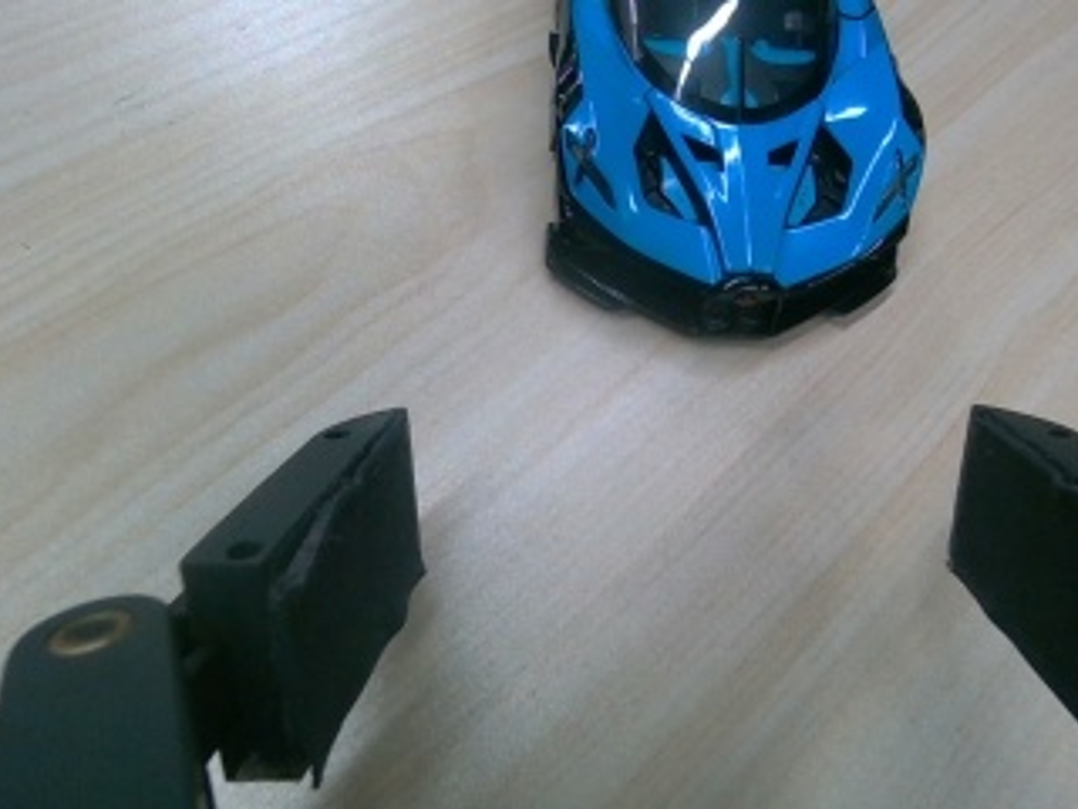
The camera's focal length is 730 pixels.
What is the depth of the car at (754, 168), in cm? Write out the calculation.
True span: about 6.5 cm
Endpoints: (557, 168), (921, 168)
Span in the image = 921 - 557 = 364 px
Distance from the camera = focal length * true span / span in the image = 730 * 6.5 / 364 = 13.0 cm
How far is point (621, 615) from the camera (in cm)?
11.5
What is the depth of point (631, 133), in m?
0.13
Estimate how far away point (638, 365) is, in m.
0.13
